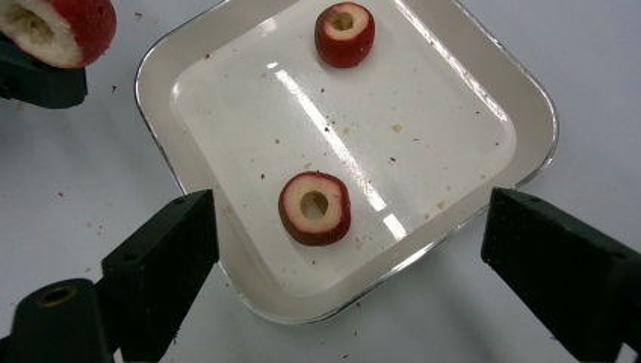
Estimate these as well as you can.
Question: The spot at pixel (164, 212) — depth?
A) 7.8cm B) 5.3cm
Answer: A) 7.8cm

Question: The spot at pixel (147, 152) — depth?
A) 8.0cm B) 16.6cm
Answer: B) 16.6cm

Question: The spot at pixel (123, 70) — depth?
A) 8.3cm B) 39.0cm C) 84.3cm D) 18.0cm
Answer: D) 18.0cm

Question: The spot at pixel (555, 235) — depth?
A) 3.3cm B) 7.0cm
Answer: B) 7.0cm

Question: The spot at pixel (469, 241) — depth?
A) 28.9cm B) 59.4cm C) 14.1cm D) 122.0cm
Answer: C) 14.1cm

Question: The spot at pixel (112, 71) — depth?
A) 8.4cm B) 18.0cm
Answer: B) 18.0cm

